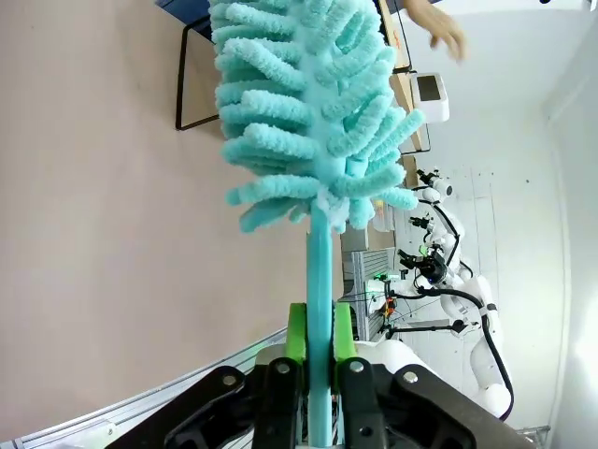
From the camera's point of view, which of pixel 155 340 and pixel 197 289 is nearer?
pixel 155 340

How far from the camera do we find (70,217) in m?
0.332

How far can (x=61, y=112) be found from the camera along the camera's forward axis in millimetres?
316

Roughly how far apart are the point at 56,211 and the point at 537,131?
4.188m

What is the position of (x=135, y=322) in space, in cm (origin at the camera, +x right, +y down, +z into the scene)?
(-23.0, 10.8, 40.9)

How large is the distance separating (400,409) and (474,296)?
1147 mm

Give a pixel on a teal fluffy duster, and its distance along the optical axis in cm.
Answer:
(305, 104), 11.0 cm

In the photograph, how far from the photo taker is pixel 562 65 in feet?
7.155

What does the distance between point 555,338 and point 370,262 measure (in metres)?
2.730

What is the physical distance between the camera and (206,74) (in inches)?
23.40

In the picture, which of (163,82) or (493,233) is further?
(493,233)

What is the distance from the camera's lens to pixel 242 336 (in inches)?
25.05

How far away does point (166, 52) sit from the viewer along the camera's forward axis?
491 mm

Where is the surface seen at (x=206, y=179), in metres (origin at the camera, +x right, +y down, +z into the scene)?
(-0.180, -0.114, 0.584)

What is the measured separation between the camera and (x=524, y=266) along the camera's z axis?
310.8cm

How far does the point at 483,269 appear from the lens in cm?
328.0

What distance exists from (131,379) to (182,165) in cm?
34.4

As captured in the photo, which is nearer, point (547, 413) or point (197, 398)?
point (197, 398)
